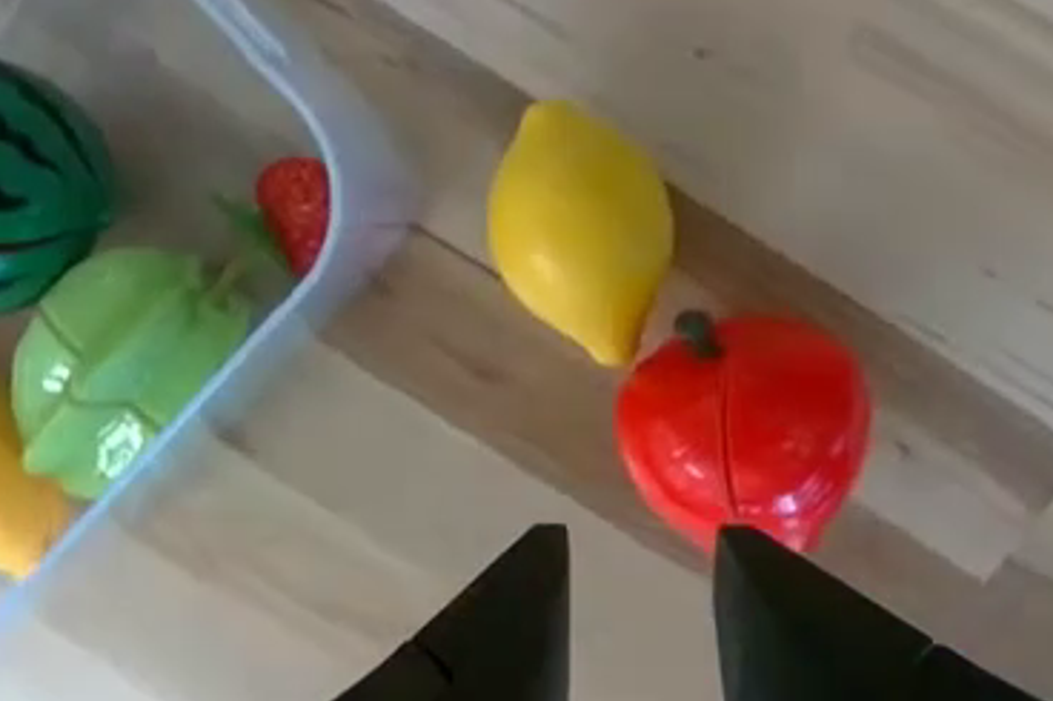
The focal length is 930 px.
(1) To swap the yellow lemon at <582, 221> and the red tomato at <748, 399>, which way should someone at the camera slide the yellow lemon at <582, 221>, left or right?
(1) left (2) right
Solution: (2) right
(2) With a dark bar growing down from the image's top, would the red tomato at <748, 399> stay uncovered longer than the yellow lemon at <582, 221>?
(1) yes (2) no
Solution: (1) yes
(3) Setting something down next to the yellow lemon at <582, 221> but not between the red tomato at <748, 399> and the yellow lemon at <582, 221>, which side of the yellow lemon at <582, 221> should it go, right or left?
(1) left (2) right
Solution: (1) left
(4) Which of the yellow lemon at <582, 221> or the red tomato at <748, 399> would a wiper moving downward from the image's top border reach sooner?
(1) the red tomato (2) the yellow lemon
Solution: (2) the yellow lemon
